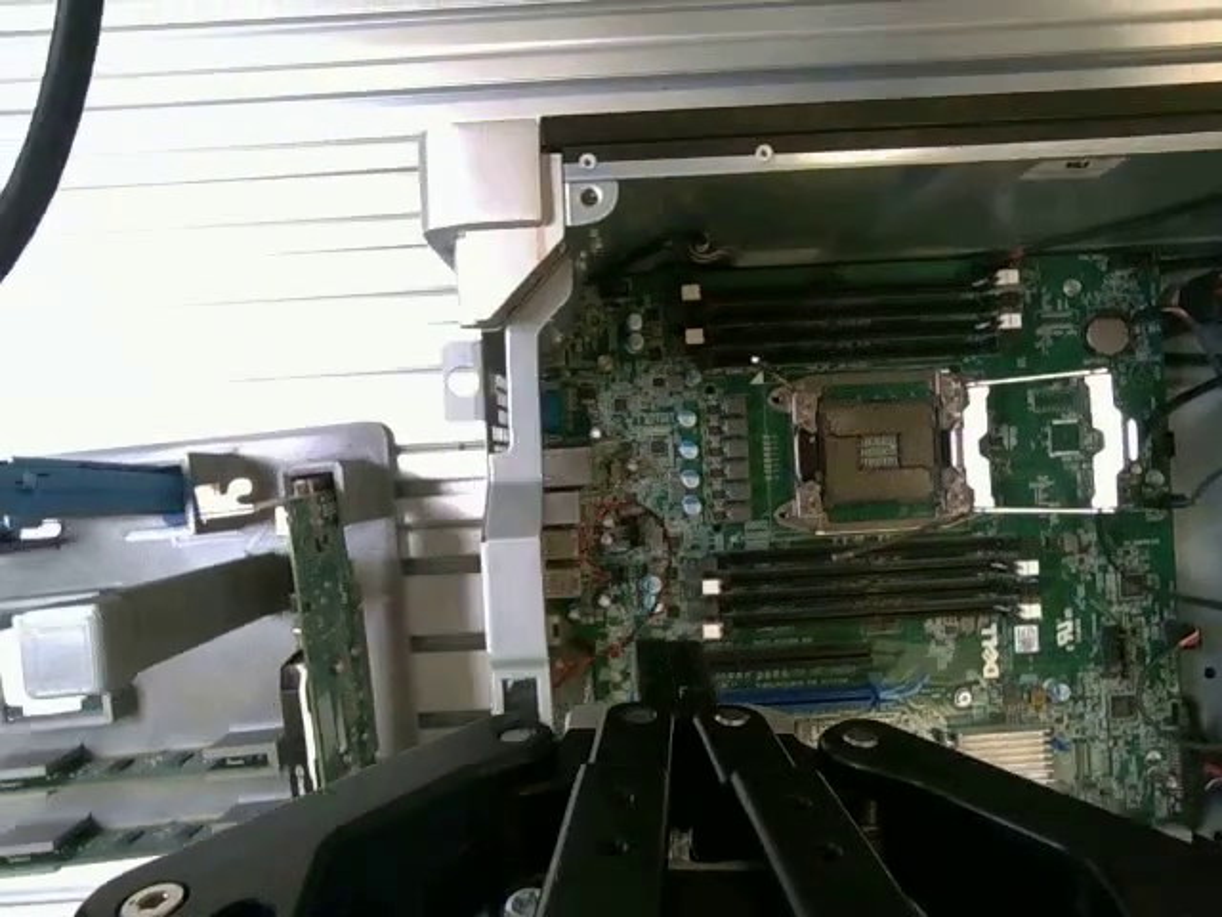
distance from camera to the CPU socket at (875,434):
35.8 centimeters.
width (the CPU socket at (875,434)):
7.7 centimeters.
